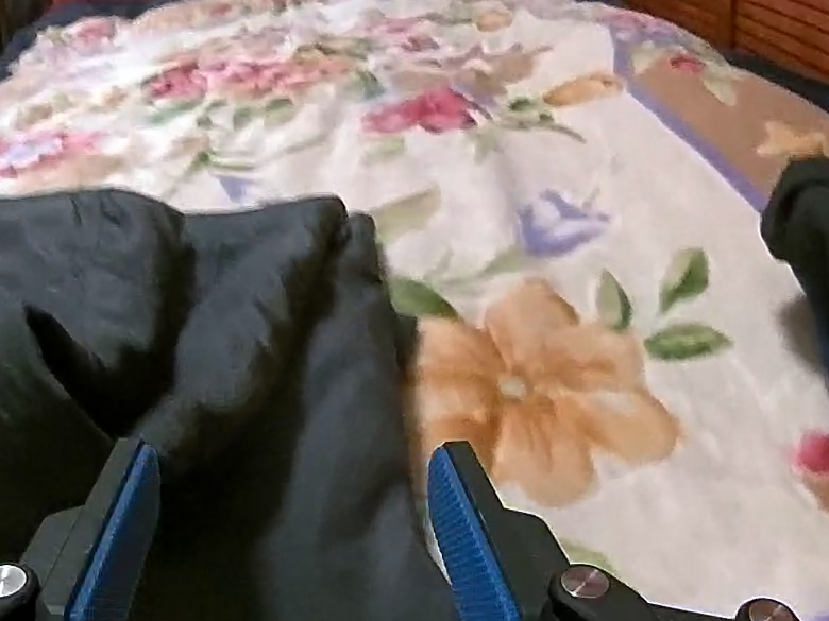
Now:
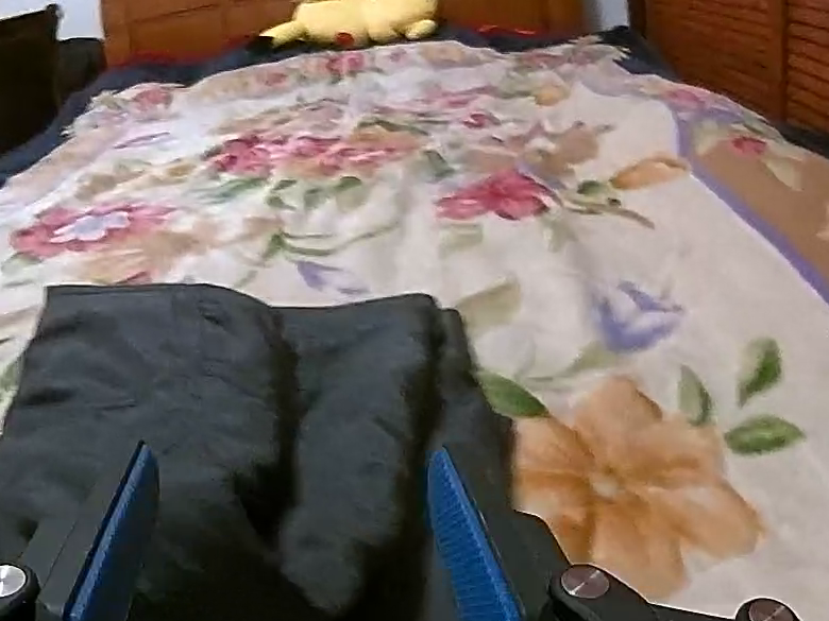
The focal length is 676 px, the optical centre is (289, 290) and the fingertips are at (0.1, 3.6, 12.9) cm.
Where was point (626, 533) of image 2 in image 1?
[532, 433]
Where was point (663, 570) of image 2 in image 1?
[571, 474]
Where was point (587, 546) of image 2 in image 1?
[491, 445]
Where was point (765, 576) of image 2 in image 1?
[686, 486]
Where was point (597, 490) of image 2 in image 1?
[504, 391]
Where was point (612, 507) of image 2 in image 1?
[518, 408]
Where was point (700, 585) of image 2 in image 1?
[612, 492]
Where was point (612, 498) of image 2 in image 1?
[519, 398]
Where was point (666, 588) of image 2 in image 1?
[574, 494]
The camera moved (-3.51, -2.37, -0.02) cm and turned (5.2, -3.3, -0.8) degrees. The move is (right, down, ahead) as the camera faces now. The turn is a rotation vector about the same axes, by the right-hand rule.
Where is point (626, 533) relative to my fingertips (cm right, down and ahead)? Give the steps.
In image 1: (532, 433)
Lens distortion: too large to triangulate
Depth ≈ 28.8 cm
Right of the camera ≈ 16.7 cm
Down from the camera ≈ 12.0 cm
From the fingertips = (right, down, depth) − fingertips = (16.7, 12.0, 28.8) − (0.1, 3.6, 12.9) = (16.6, 8.4, 15.9) cm
Would the fingertips close on that exact spot? no
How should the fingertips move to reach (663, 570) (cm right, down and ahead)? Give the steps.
In image 1: (571, 474)
Lens distortion: too large to triangulate
Depth ≈ 26.2 cm
Right of the camera ≈ 17.7 cm
Down from the camera ≈ 13.2 cm
From the fingertips = (right, down, depth) − fingertips = (17.7, 13.2, 26.2) − (0.1, 3.6, 12.9) = (17.6, 9.6, 13.3) cm
Would the fingertips close on that exact spot? no
